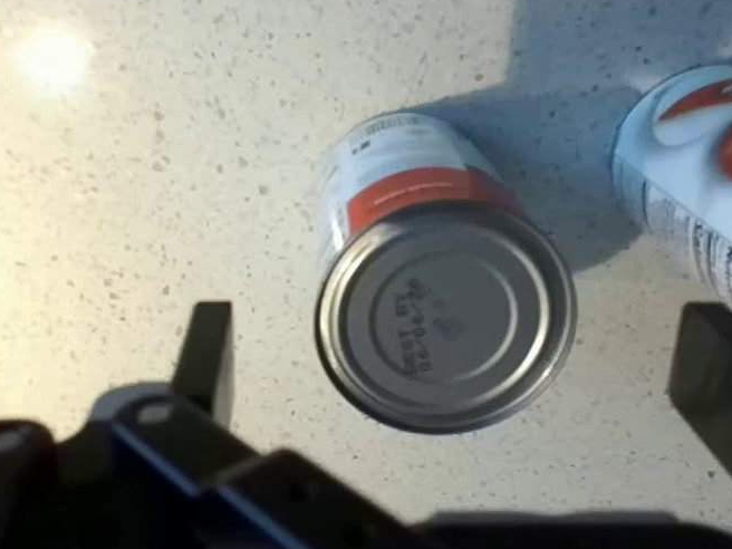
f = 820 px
Operator: Distance of the red-and-white can near [445, 287] from the lens? If it isn't there, say "not visible".
Robot: 234 mm
